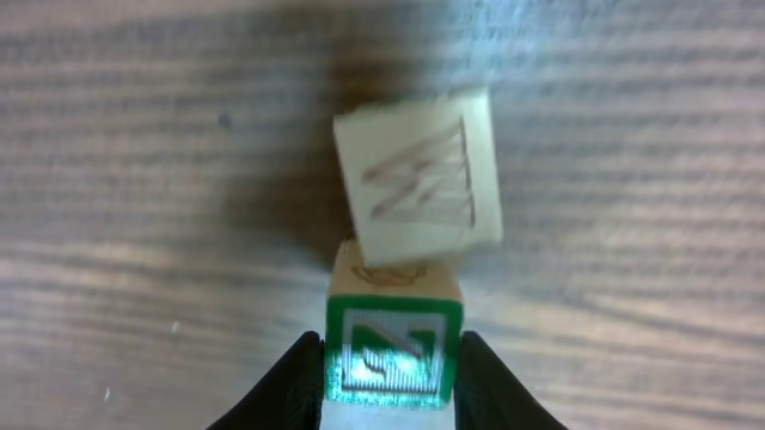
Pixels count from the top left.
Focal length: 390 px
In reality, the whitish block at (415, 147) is 0.029 m wide.
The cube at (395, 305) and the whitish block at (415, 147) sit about 0.034 m from each other.
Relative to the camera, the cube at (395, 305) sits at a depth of 0.084 m.
